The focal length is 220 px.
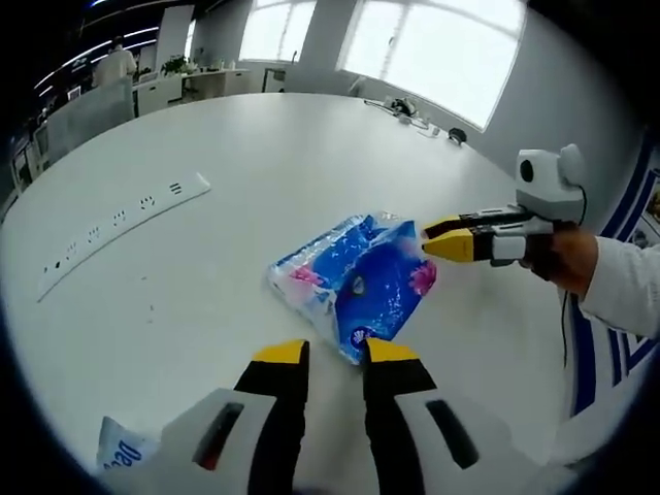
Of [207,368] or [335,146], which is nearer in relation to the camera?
[207,368]

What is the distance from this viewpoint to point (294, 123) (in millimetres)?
458

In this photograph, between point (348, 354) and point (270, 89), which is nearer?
point (348, 354)

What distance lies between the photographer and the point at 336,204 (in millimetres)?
261

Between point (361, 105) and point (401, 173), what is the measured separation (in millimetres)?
795

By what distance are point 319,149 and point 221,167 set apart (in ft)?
0.60

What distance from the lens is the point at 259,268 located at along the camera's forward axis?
0.17 m

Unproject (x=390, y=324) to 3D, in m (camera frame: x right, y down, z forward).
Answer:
(0.043, 0.062, 0.160)

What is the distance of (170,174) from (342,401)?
1.068ft

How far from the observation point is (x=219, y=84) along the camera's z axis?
2076 millimetres

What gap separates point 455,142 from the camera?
1035 millimetres

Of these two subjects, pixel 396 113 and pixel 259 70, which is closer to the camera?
pixel 396 113

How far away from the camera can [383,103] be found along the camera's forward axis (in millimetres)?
1344

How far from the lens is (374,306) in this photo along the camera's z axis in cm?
16.6

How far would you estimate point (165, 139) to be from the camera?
0.963 feet

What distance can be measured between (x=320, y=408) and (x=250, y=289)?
102 mm

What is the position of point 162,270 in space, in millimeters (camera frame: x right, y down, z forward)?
(-147, 22, 140)

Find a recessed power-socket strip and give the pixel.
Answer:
(124, 222)
